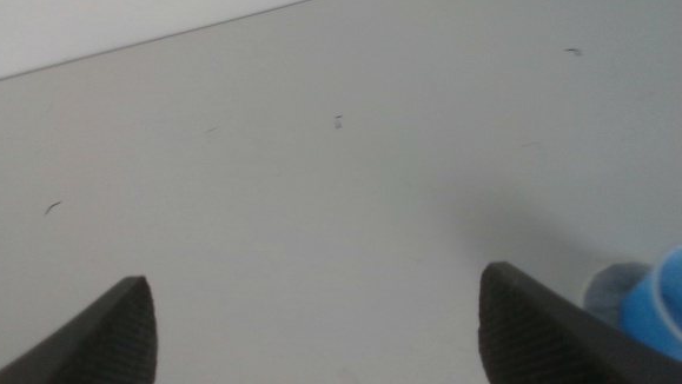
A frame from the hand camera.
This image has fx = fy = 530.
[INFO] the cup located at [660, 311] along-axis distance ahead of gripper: 168 millimetres
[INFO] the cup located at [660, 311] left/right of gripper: Right
